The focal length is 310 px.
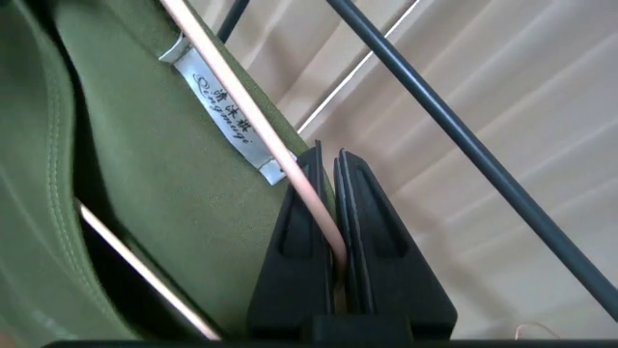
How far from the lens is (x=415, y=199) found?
678 millimetres

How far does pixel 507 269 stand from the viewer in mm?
640

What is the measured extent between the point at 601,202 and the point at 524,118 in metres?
0.18

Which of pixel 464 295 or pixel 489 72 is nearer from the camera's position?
pixel 489 72

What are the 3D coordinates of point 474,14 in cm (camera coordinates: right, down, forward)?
(26.7, -25.8, 50.2)

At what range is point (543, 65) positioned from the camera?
48.2cm

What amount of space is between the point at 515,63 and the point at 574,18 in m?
0.08

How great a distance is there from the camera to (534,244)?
59.3 centimetres

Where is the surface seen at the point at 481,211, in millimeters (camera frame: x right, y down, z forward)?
(343, 71, 623)

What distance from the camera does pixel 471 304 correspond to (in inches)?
28.08

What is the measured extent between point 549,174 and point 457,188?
0.15 meters

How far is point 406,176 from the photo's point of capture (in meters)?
0.67

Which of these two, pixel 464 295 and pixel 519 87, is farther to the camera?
pixel 464 295

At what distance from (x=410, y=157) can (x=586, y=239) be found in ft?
1.07

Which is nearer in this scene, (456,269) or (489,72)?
(489,72)

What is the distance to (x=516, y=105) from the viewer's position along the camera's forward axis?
520 mm

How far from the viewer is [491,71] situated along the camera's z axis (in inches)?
20.46

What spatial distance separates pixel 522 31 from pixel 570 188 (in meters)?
0.27

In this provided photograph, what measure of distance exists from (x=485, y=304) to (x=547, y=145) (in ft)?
1.24

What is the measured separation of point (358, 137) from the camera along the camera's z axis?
2.227 ft

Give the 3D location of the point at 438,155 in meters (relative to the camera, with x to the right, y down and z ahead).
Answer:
(0.257, -0.039, 0.619)
